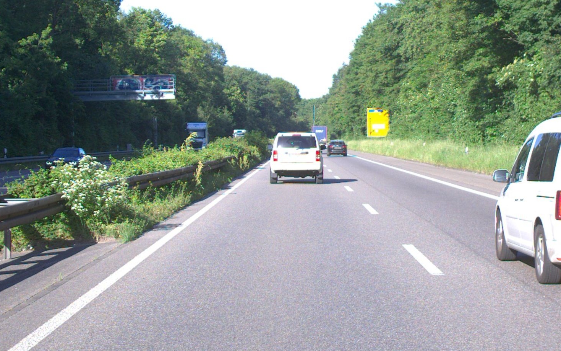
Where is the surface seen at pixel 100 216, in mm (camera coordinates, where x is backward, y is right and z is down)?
(-20599, -2825, 631)

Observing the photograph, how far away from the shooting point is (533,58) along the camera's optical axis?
220 feet

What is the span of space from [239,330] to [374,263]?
18.4 feet

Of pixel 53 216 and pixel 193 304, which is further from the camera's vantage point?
pixel 53 216

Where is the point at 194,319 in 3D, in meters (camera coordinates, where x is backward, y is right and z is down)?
(-11.08, -0.73, 1.20)

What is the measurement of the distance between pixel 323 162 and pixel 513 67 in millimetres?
30374

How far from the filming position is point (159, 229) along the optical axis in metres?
21.6

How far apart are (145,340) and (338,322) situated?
1819mm

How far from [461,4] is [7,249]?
176 ft

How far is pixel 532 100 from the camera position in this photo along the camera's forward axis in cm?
6697

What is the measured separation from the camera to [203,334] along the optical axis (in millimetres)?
10177

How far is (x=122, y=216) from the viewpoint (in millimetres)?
21061

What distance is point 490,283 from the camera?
13.8m

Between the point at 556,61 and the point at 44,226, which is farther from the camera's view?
the point at 556,61

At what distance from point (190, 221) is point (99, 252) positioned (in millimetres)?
6144

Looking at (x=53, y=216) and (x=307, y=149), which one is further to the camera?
(x=307, y=149)

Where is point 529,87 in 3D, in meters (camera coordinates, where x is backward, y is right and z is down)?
(-67.11, 12.81, -4.48)

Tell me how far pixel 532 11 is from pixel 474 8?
7028mm

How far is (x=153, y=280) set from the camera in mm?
14102

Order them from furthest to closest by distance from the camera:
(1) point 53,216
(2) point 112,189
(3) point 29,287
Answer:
(2) point 112,189 > (1) point 53,216 > (3) point 29,287

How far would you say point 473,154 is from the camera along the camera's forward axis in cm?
7012

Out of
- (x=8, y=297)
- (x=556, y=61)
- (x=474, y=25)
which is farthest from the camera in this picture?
(x=474, y=25)

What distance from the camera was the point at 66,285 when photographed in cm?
1360
